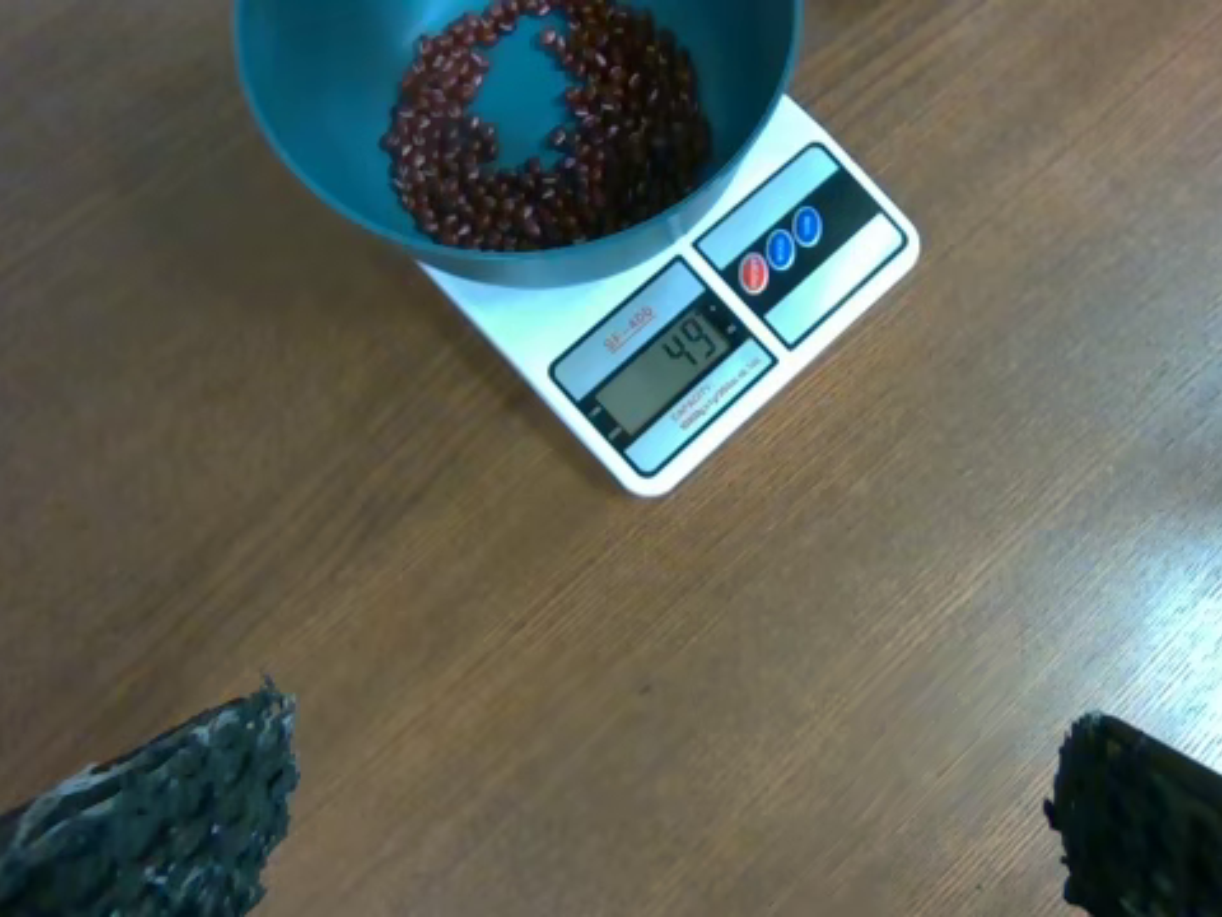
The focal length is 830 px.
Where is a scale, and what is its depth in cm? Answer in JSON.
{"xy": [655, 352], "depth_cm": 31.0}
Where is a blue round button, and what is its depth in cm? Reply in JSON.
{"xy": [808, 220], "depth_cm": 32.3}
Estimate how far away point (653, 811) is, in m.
0.293
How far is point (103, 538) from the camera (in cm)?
31.0
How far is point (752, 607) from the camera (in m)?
0.309
